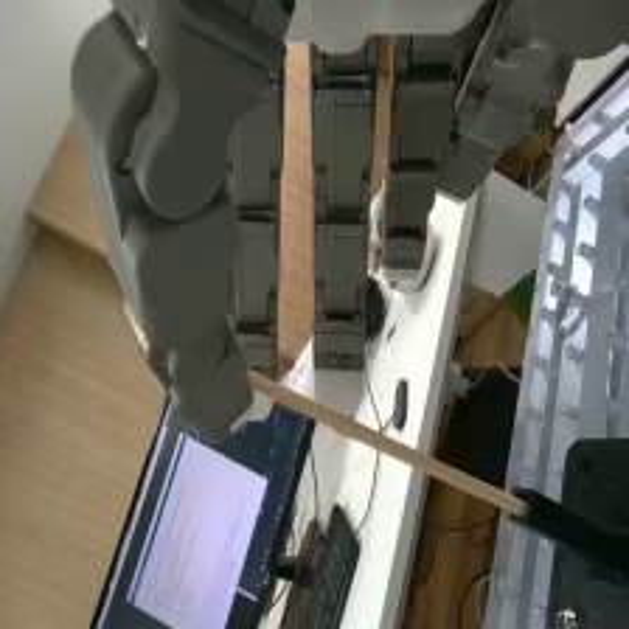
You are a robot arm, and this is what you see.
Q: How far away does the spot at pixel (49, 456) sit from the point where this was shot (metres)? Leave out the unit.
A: 2.302
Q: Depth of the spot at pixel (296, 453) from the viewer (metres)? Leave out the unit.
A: 0.832
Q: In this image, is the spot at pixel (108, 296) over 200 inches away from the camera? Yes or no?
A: no
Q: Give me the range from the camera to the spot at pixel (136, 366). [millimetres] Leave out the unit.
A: 2509
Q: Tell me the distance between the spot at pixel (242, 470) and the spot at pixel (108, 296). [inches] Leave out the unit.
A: 84.6
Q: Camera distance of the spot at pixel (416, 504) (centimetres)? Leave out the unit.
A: 50.4
